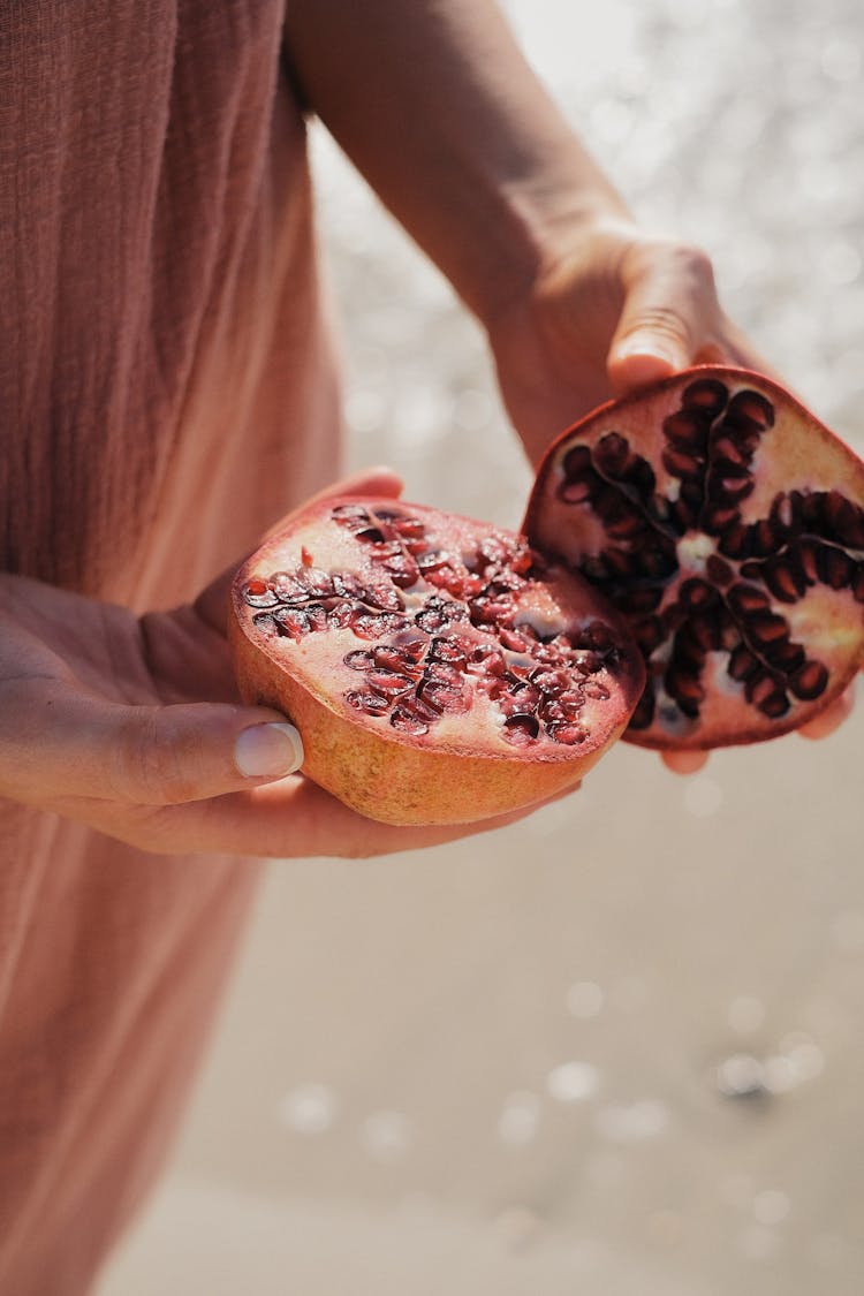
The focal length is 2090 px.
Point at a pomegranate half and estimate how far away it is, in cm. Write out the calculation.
Pixel: (431, 661)
Edge pixels: (233, 591), (622, 727)
Size in pixels = √((622 − 233)² + (727 − 591)²) = 412 px
True size ≈ 9.3 cm
Distance from the camera = focal length × true size / size in pixels = 2090 × 9.3 / 412 = 47.2 cm
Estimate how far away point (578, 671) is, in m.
0.484
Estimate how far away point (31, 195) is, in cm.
41.7
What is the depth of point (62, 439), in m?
0.453
